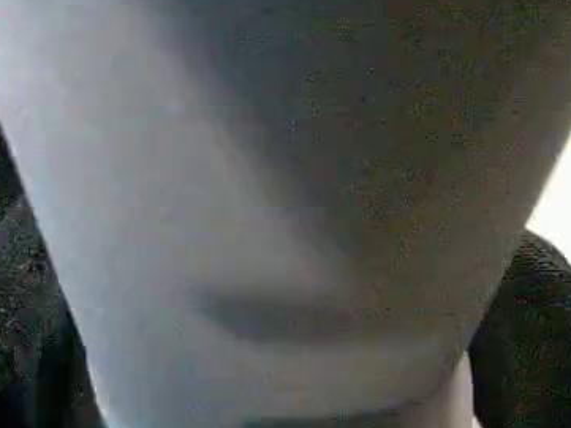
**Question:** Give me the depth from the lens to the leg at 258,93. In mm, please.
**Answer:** 46 mm

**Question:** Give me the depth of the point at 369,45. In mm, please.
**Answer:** 44 mm

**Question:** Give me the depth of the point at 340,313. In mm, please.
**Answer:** 61 mm

